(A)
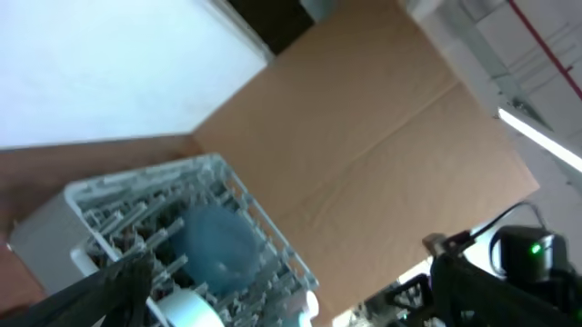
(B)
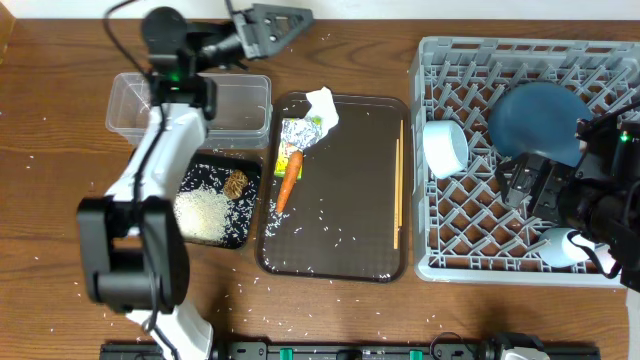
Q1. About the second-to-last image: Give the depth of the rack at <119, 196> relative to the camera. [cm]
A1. Roughly 48.9cm

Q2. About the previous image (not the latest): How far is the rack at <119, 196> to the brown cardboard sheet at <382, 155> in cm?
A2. Roughly 72.9cm

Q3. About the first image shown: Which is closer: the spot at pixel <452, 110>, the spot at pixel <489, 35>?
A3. The spot at pixel <452, 110>

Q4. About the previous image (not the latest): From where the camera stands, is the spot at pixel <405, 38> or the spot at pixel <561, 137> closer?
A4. The spot at pixel <405, 38>

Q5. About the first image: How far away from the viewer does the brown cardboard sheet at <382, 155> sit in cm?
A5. Roughly 93.4cm

